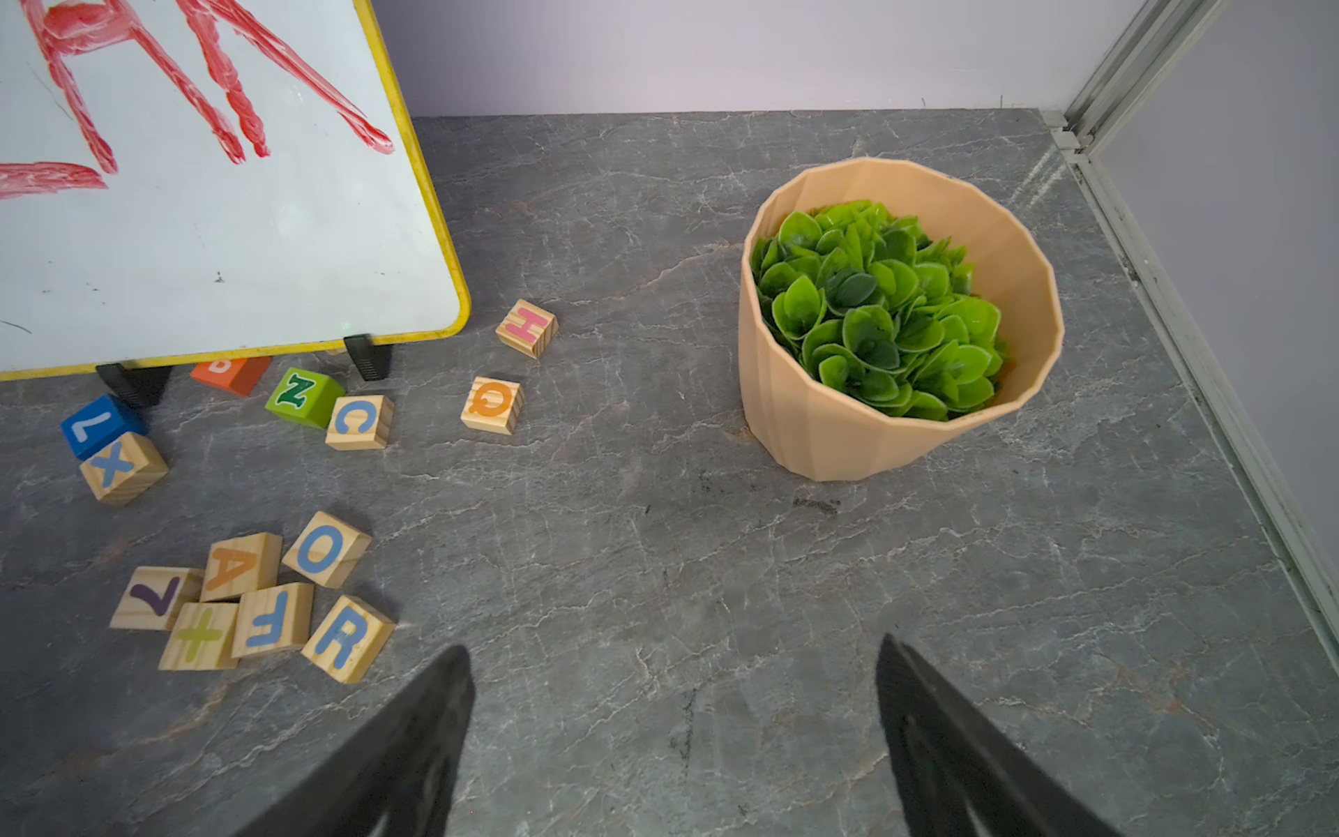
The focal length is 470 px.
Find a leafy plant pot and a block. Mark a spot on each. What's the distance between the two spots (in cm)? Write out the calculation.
Leafy plant pot: pixel (818, 428), depth ≈ 20.7 cm
Block: pixel (239, 566), depth ≈ 25.8 cm
Difference across the image ≈ 31.2 cm
Depth difference = 25.8 - 20.7 = 5.1 cm
Distance = sqrt(difference across the image^2 + depth difference^2) = sqrt(31.2^2 + 5.1^2) = 31.6 cm
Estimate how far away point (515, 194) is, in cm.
39.3
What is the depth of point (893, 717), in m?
0.089
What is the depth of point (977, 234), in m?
0.235
